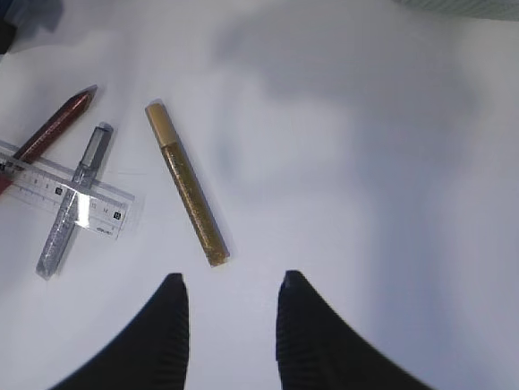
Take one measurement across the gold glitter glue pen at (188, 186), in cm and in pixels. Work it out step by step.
Actual size ≈ 12.8 cm
Edges: (153, 104), (221, 263)
Size in the image = √((221 - 153)² + (263 - 104)²) = 173 px
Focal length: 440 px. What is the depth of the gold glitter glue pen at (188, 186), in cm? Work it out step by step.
Depth = focal length × actual size / size in the image = 440 × 12.8 / 173 = 32.6 cm
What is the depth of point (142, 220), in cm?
34.6
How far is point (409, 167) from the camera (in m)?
0.31
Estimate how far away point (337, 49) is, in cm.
30.8
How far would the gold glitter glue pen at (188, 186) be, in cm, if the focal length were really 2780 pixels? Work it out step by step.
Depth = focal length × actual size / size in the image = 2780 × 12.8 / 173 = 205.7 cm
